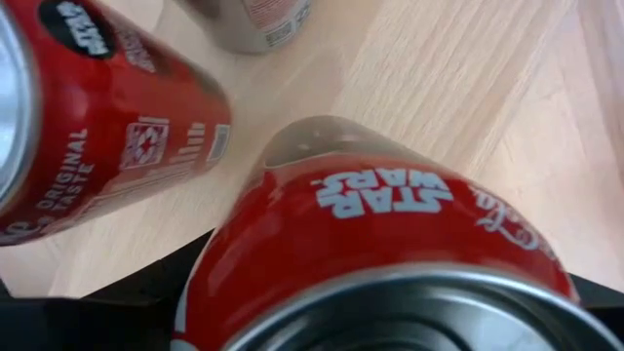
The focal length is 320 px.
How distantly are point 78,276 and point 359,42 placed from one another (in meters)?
0.209

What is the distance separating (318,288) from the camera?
0.152ft

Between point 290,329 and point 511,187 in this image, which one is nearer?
point 290,329

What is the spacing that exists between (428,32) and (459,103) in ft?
0.137

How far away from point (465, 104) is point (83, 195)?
0.578 feet

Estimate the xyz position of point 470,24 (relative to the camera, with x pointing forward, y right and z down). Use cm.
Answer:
(16.7, 8.6, -8.1)

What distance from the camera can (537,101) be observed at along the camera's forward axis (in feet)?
0.706

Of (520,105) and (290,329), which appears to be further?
(520,105)

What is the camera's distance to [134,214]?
0.593 ft

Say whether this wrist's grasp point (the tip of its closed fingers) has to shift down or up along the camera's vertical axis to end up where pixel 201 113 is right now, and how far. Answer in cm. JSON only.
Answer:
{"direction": "up", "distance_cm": 4.3}

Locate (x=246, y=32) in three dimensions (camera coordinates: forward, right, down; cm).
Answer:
(13.1, -2.7, -6.0)

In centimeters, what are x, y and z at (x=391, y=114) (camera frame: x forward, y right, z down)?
(17.3, 4.5, -3.4)

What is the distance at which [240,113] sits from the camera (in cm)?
17.2

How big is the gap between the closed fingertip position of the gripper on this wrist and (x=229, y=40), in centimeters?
10.1

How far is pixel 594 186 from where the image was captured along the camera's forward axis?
0.728 feet

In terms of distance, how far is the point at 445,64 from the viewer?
17.0 cm

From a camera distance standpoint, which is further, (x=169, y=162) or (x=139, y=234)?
(x=139, y=234)

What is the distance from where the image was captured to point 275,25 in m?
0.133

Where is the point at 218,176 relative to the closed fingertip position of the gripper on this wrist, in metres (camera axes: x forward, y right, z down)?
(0.068, -0.062, -0.019)

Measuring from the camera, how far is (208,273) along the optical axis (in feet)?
0.194

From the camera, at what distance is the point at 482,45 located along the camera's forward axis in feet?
0.553

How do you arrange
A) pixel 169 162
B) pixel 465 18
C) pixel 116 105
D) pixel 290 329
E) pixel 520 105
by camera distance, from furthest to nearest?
pixel 520 105 > pixel 465 18 > pixel 169 162 > pixel 116 105 > pixel 290 329

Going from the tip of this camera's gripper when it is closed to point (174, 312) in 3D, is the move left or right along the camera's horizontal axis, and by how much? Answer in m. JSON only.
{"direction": "left", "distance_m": 0.038}

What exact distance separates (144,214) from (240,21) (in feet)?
0.399

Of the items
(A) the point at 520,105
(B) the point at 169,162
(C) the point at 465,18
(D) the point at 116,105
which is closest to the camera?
(D) the point at 116,105

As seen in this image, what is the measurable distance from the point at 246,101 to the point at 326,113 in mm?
44
